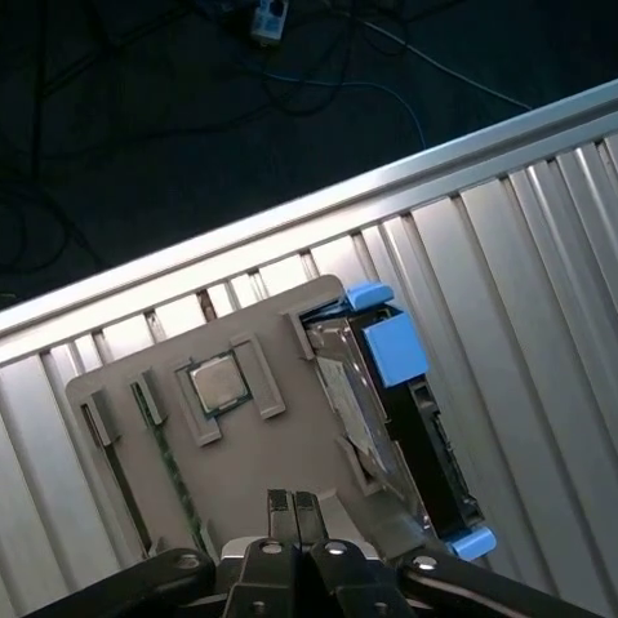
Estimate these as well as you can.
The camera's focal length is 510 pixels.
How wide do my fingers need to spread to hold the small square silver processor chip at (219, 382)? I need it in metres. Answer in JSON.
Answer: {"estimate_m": 0.032}
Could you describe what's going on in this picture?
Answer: A black gripper reaches in from the bottom edge towards a grey holder that carries computer parts, including a processor chip, a memory stick and a hard drive in a caddy with blue ends. The holder rests on a ribbed metal surface. Beyond the edge of that surface is a dark floor with cables lying on it.
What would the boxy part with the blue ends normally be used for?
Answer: Storing computer data
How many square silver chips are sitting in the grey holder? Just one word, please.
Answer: One
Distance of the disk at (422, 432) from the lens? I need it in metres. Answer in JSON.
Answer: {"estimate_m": 0.212}
